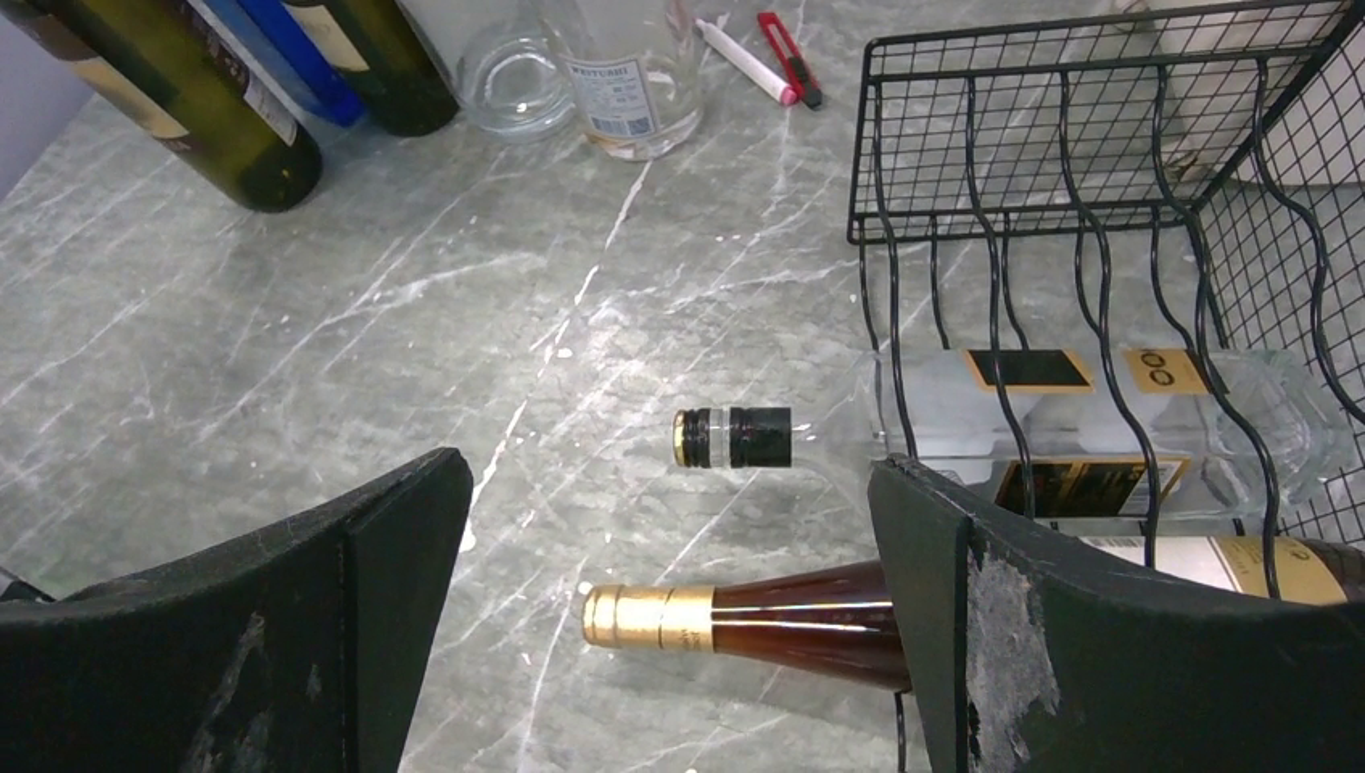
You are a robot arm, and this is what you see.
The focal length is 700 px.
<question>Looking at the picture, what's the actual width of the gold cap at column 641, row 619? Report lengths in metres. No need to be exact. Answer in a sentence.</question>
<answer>The width of the gold cap at column 641, row 619 is 0.03 metres.</answer>
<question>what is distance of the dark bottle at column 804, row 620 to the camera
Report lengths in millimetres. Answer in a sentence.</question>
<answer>From where the picture was taken, the dark bottle at column 804, row 620 is about 302 millimetres away.</answer>
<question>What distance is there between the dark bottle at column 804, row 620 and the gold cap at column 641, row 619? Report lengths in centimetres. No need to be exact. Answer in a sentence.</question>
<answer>Taking depth into account, the dark bottle at column 804, row 620 and the gold cap at column 641, row 619 are 7 centimetres apart.</answer>
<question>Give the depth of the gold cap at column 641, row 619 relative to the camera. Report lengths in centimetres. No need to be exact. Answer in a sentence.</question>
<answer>Relative to the camera, the gold cap at column 641, row 619 sits at a depth of 32 centimetres.</answer>
